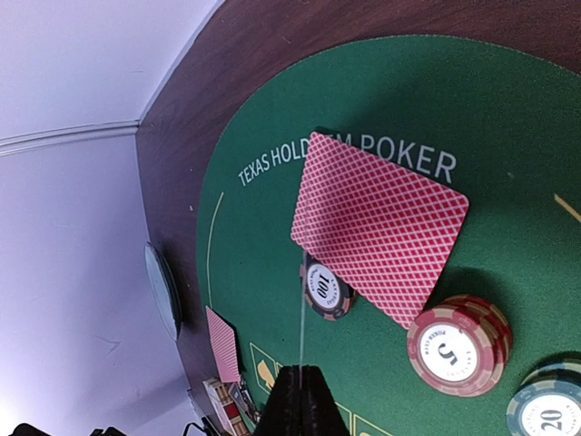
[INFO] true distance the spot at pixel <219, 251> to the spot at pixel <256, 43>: 19.2 centimetres
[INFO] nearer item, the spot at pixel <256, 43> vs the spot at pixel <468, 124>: The spot at pixel <468, 124>
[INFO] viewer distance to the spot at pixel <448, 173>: 10.4 centimetres
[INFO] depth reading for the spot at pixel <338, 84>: 13.8 centimetres
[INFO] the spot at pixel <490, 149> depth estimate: 8.9 centimetres
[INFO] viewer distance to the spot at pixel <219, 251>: 29.4 centimetres
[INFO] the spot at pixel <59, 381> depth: 54.4 centimetres
